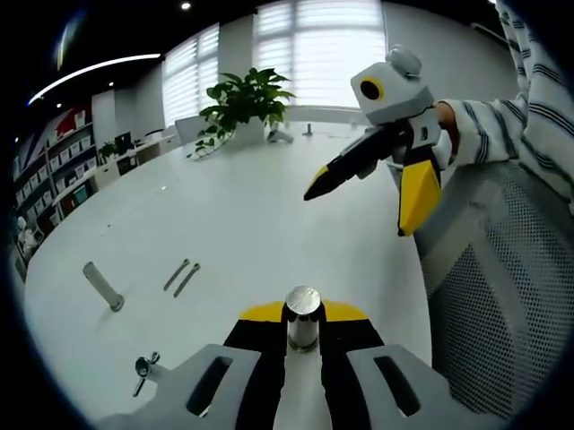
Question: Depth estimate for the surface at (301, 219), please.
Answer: 28.2 cm

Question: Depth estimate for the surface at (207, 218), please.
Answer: 28.8 cm

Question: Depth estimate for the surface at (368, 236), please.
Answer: 24.4 cm

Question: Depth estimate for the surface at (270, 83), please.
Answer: 66.5 cm

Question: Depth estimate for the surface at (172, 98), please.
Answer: 257.0 cm

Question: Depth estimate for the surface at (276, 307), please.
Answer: 9.7 cm

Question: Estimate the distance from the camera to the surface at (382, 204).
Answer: 31.7 cm

